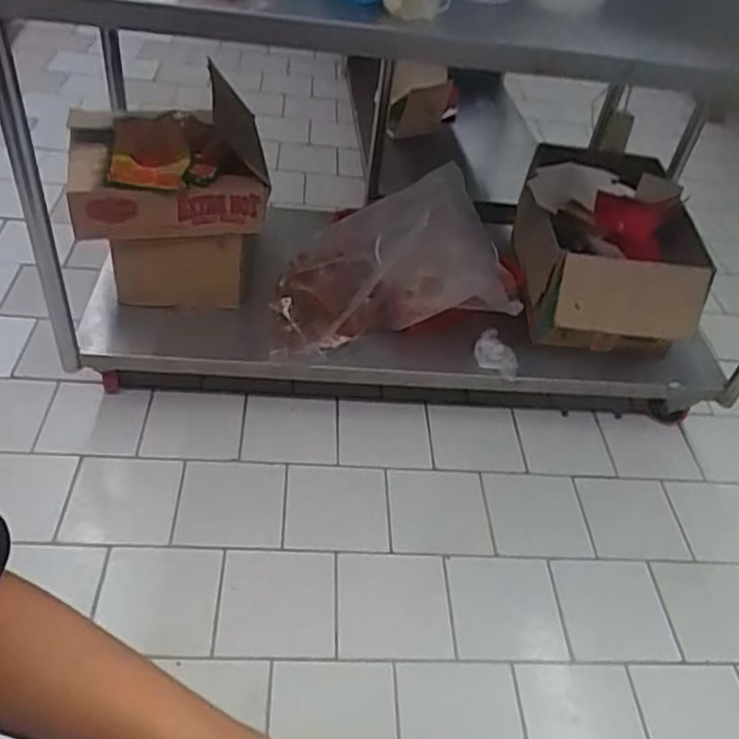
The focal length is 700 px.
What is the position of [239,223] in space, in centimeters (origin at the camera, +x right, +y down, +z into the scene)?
(-24.0, -26.9, 128.5)

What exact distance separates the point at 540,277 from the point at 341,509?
2.196 ft

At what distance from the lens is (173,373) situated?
4.422 ft

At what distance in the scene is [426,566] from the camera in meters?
1.252

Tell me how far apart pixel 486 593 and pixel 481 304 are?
0.529 metres

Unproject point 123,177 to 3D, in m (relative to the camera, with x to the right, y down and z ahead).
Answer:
(-0.416, -0.324, 1.181)

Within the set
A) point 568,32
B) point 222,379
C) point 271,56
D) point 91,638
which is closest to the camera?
point 91,638

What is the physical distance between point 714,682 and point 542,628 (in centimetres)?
27.8

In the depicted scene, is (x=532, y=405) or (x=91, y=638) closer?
(x=91, y=638)

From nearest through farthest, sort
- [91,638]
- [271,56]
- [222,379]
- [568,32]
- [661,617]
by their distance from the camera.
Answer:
[91,638] < [568,32] < [661,617] < [222,379] < [271,56]

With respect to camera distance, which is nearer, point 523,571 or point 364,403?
point 523,571

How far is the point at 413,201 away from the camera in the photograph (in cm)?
120.8

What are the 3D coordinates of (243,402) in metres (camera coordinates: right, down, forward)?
(-0.260, 0.069, 1.444)

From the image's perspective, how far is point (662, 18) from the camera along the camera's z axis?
3.822 feet

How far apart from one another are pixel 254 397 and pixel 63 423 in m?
0.379

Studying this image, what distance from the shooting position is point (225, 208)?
4.123 feet

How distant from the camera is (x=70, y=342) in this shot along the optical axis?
1280 millimetres

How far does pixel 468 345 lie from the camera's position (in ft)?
4.577

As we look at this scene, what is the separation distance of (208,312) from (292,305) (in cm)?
21.5

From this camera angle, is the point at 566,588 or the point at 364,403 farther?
the point at 364,403

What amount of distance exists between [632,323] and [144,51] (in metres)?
1.700

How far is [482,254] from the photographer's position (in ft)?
4.141

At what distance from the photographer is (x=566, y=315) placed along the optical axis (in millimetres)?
1350
